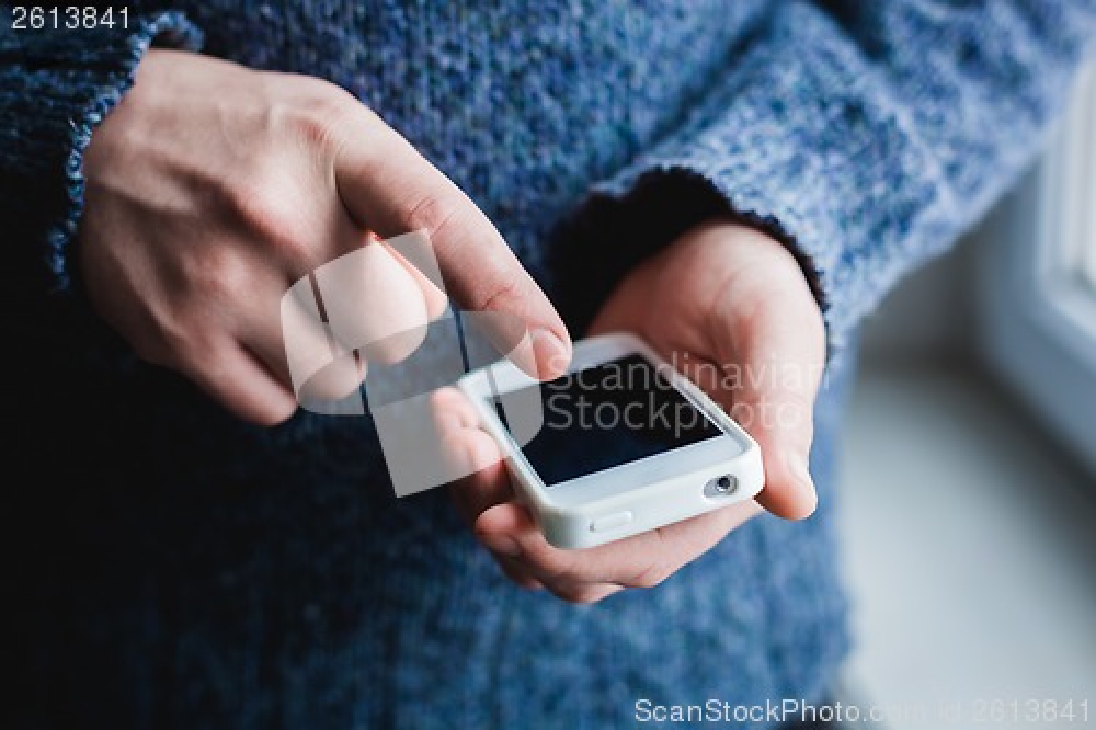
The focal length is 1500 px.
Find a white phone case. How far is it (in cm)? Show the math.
Location: (628, 481)
Opposite edges: (483, 426), (759, 489)
Size in pixels = √((759 - 483)² + (489 - 426)²) = 283 px
Physical size ≈ 7.6 cm
Depth = focal length · physical size / size in pixels = 1500 · 7.6 / 283 = 40.3 cm
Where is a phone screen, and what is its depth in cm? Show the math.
Location: (610, 419)
Opposite edges: (503, 421), (695, 406)
Size in pixels = √((695 - 503)² + (421 - 406)²) = 193 px
Physical size ≈ 5.8 cm
Depth = focal length · physical size / size in pixels = 1500 · 5.8 / 193 = 45.1 cm
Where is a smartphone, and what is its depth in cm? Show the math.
Location: (612, 443)
Opposite edges: (461, 389), (761, 476)
Size in pixels = √((761 - 461)² + (476 - 389)²) = 312 px
Physical size ≈ 9.0 cm
Depth = focal length · physical size / size in pixels = 1500 · 9.0 / 312 = 43.3 cm
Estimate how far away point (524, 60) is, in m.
0.457
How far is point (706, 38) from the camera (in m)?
0.506
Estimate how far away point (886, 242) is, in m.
0.483
